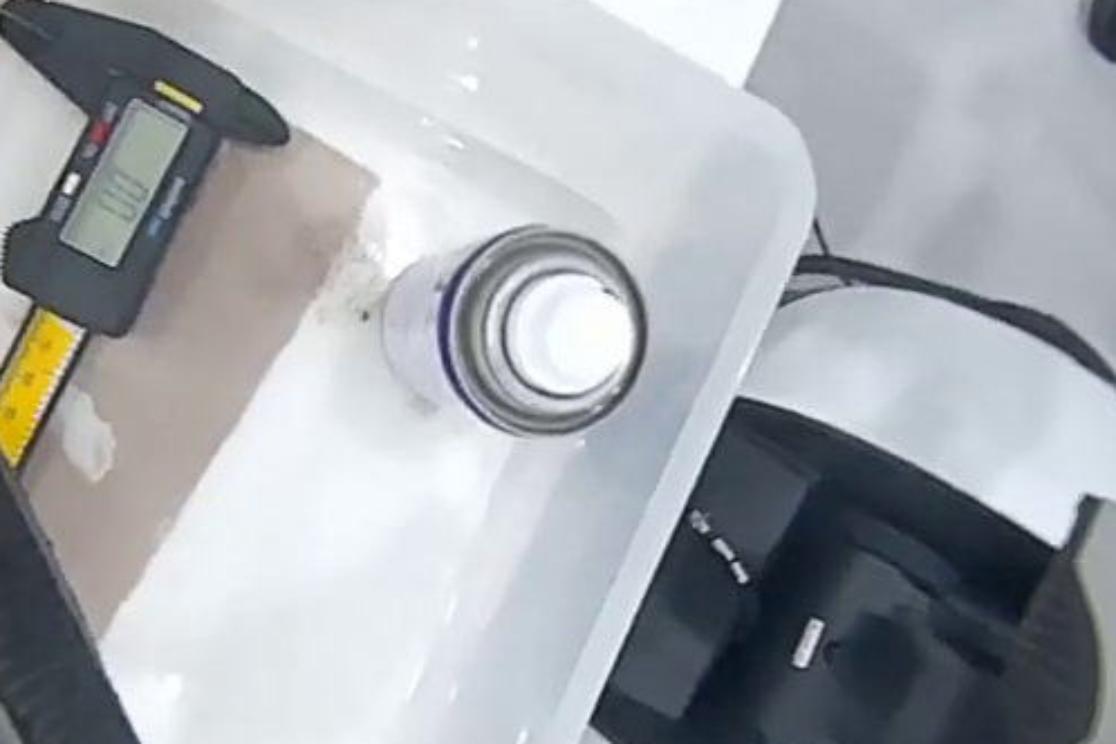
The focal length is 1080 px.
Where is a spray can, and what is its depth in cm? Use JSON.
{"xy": [523, 328], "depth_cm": 20.8}
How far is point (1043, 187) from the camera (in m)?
1.180
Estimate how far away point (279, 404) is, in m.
0.298
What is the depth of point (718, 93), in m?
0.223
